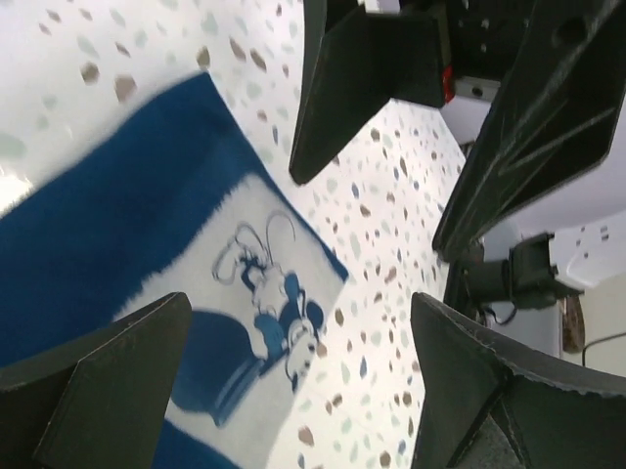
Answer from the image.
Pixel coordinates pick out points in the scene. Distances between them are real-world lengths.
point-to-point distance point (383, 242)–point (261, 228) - 20.2 centimetres
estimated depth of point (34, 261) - 18.3 centimetres
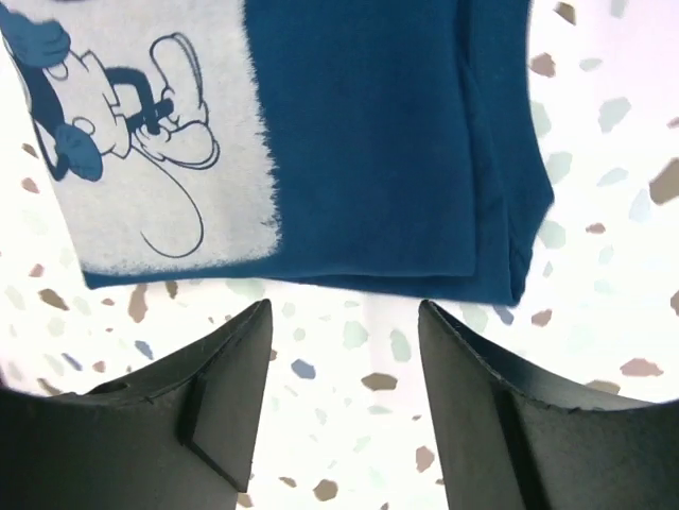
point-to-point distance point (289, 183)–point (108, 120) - 7.5 centimetres
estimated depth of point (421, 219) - 18.0 centimetres
